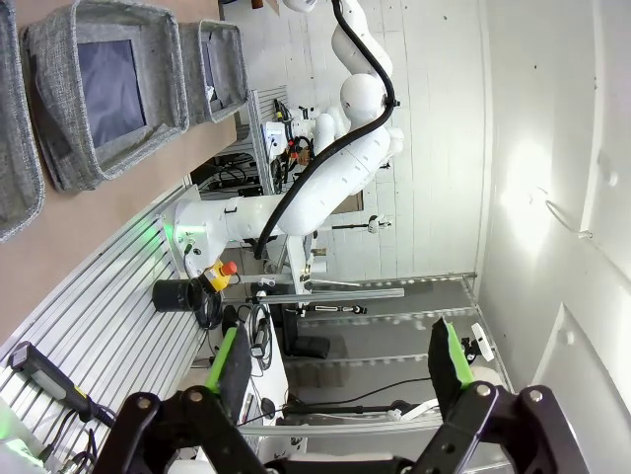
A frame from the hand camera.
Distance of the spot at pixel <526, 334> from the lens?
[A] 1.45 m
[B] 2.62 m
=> B
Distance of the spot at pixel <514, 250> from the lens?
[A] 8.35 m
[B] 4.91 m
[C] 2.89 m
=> C
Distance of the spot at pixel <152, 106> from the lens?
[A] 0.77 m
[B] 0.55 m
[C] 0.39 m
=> B
